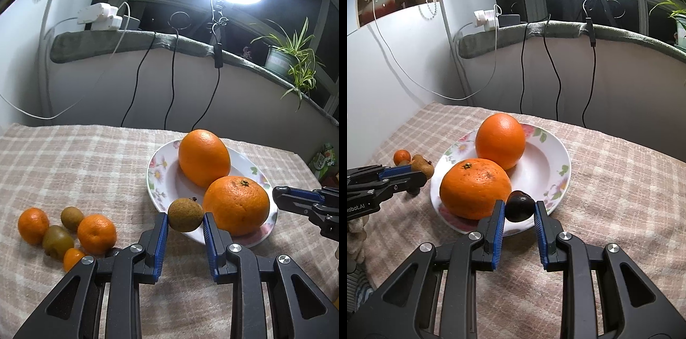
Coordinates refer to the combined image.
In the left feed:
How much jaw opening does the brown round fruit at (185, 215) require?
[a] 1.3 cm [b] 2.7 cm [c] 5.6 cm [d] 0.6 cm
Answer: b
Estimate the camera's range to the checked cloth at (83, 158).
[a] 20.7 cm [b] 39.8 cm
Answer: a
